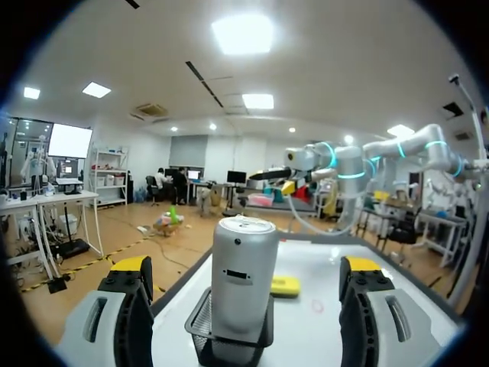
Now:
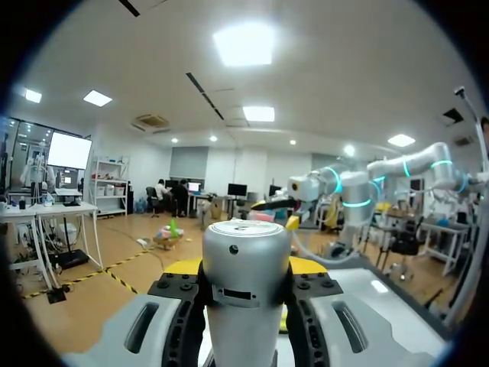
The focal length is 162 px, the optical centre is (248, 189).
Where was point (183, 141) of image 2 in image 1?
[183, 129]
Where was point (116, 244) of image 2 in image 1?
[117, 232]
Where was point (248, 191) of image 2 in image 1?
[248, 178]
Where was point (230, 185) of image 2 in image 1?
[229, 172]
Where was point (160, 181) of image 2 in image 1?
[160, 170]
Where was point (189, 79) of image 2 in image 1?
[188, 67]
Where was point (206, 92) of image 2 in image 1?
[205, 80]
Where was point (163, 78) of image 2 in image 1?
[162, 67]
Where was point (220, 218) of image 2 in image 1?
[219, 205]
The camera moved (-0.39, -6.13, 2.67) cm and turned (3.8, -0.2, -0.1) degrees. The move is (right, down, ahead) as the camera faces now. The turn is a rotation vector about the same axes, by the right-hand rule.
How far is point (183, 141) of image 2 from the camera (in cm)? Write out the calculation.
Same point in image 1: (183, 129)
Lens distortion: too large to triangulate
Depth by eye ~ 480.1 cm
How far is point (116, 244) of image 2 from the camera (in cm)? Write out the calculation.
Same point in image 1: (117, 232)
Lens distortion: too large to triangulate
Depth by eye ~ 185.6 cm
